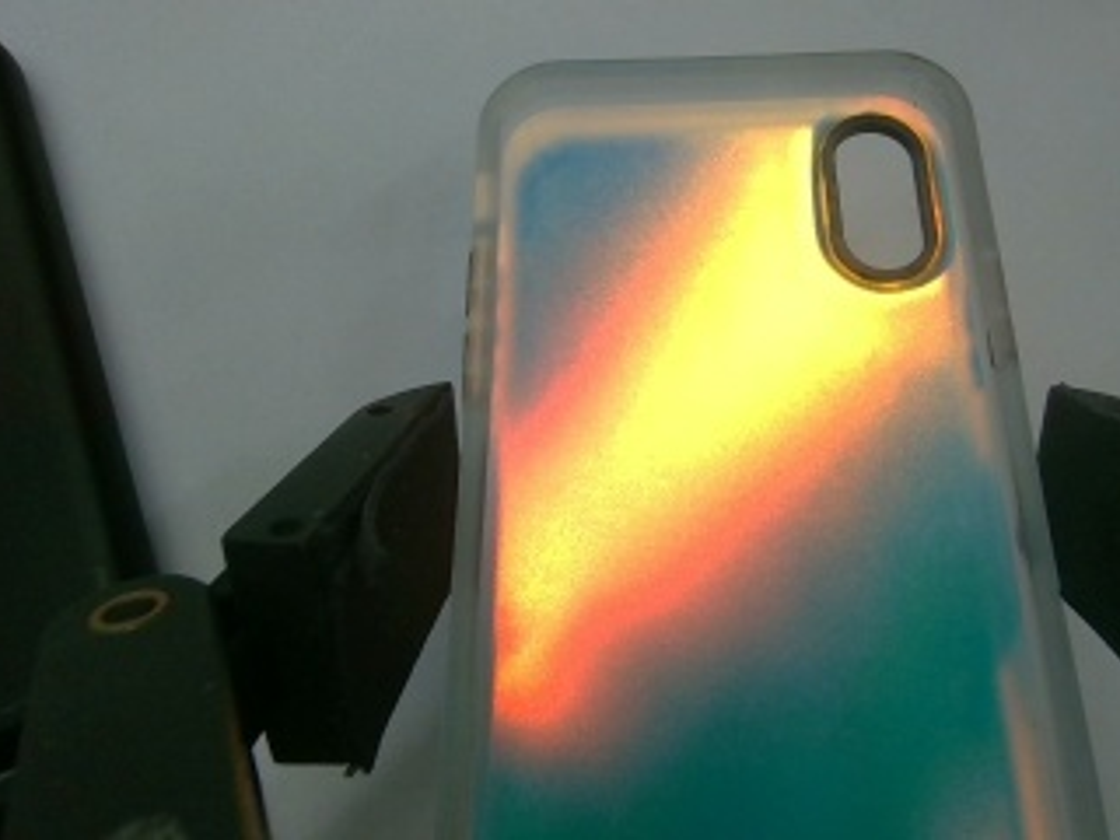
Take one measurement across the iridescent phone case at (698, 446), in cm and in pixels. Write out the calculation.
Physical span: about 6.4 cm
Edge pixels: (467, 446), (1030, 446)
Span in the image = 1030 - 467 = 563 px
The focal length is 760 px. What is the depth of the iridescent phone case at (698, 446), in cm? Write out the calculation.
Distance from the camera = focal length * physical span / span in the image = 760 * 6.4 / 563 = 8.6 cm
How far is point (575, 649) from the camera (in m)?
0.079
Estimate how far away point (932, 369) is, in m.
0.088
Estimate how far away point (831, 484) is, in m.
0.084
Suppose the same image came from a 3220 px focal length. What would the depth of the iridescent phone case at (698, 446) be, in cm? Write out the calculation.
Distance from the camera = focal length * physical span / span in the image = 3220 * 6.4 / 563 = 36.6 cm
